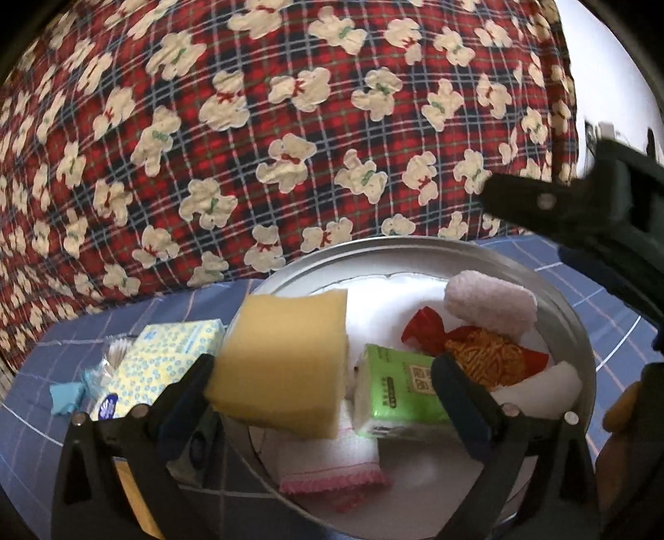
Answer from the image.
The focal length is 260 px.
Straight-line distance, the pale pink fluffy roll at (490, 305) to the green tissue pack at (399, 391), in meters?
roughly 0.088 m
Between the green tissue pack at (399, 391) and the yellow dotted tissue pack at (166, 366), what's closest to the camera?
the green tissue pack
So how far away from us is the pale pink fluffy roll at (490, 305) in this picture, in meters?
roughly 0.142 m
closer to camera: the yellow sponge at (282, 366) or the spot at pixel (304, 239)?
the yellow sponge at (282, 366)
